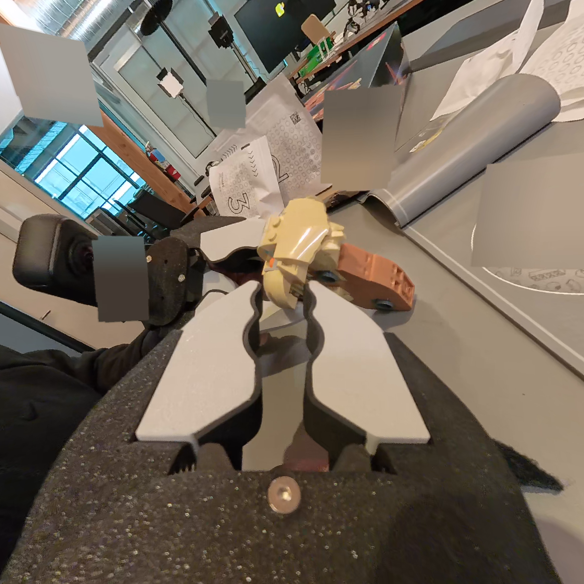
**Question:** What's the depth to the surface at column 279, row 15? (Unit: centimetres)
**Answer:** 471.5 cm

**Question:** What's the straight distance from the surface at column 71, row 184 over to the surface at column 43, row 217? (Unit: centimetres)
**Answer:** 578.8 cm

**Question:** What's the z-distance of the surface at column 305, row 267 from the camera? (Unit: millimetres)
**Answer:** 130 mm

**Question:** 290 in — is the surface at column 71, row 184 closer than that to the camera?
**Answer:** yes

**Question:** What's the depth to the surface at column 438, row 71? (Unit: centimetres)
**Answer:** 43.2 cm

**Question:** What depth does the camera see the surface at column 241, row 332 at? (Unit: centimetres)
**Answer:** 9.2 cm

